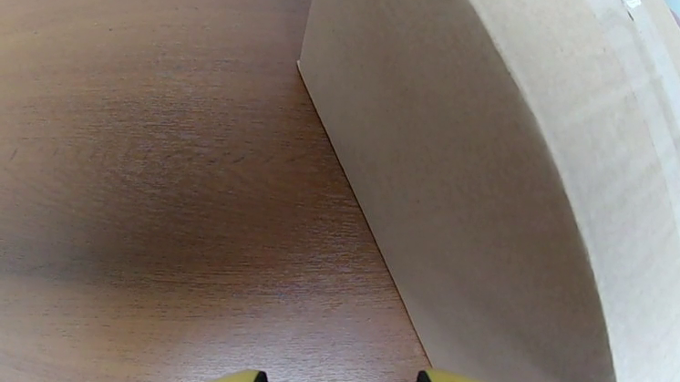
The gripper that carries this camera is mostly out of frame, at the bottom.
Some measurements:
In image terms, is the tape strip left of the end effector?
Nope.
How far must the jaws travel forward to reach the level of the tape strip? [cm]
Approximately 4.4 centimeters.
